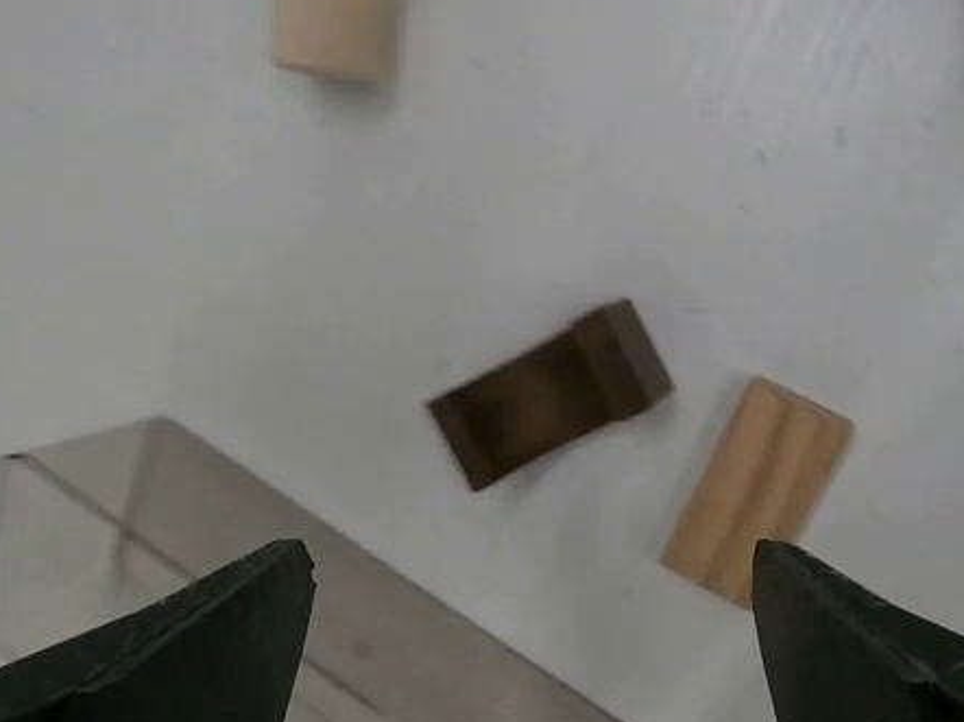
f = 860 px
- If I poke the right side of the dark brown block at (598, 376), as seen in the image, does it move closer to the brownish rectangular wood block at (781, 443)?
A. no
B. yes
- A
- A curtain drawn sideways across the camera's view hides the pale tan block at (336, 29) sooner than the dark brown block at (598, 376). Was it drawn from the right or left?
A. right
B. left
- B
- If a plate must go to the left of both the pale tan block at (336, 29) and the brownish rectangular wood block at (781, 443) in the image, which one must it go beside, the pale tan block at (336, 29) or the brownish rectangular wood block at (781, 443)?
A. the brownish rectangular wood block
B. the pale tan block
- B
